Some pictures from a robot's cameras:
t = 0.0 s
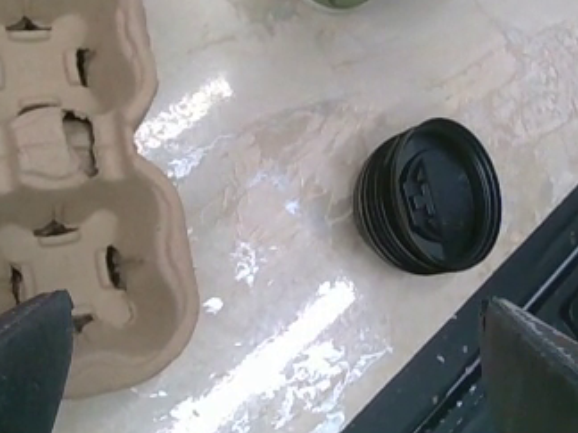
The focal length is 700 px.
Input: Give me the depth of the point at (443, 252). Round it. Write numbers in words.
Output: Forty-two centimetres
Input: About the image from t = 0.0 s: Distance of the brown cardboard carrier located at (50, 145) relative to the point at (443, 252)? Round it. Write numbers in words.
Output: Twenty-four centimetres
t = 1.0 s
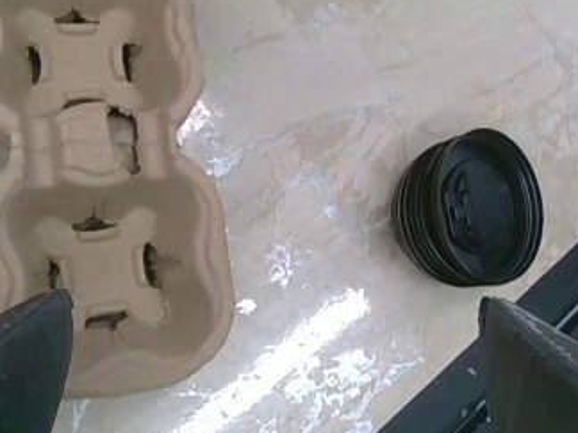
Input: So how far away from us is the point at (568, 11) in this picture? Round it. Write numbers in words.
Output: Fifty-one centimetres
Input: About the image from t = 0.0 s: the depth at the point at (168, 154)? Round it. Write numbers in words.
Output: Forty-one centimetres
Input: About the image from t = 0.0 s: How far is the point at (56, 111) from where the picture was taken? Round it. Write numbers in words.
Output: Thirty-one centimetres
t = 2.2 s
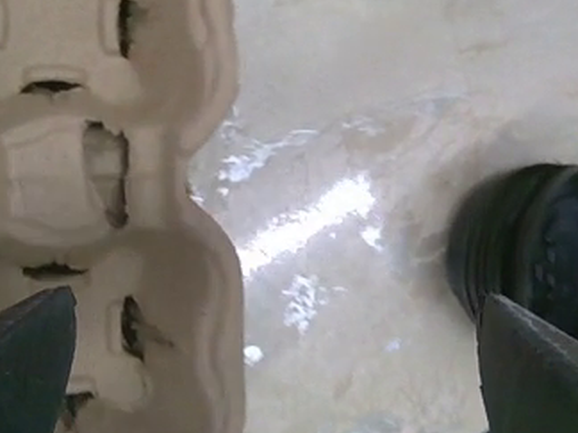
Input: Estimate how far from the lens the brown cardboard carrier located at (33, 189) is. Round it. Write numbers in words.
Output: Nineteen centimetres
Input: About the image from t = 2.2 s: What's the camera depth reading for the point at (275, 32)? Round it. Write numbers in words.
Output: Thirty centimetres
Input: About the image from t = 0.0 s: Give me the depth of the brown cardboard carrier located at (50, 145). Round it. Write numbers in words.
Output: Thirty centimetres
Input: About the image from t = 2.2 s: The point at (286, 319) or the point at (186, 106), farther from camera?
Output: The point at (286, 319)
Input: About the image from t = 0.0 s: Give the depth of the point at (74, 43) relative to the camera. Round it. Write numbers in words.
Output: Thirty-six centimetres
